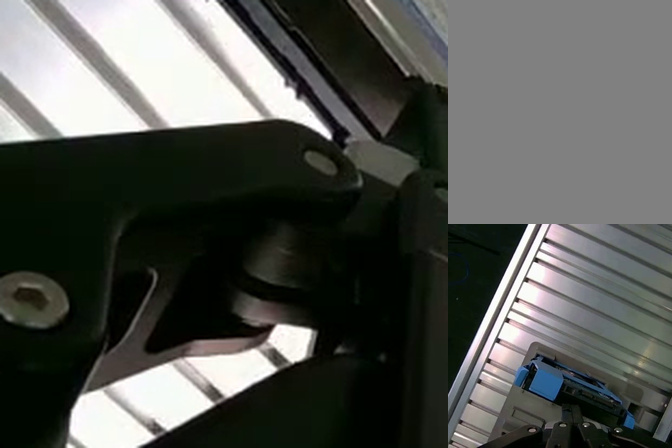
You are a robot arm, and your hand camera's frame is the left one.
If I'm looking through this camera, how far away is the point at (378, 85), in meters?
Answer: 0.164 meters
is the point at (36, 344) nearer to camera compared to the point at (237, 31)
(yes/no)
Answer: yes
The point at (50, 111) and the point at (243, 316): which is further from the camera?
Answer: the point at (50, 111)
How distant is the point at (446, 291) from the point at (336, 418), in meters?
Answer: 0.021 meters
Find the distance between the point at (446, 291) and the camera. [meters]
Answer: 0.093 meters
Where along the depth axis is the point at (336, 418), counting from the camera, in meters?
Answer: 0.082 meters
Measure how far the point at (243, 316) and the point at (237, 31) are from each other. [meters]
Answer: 0.230 meters
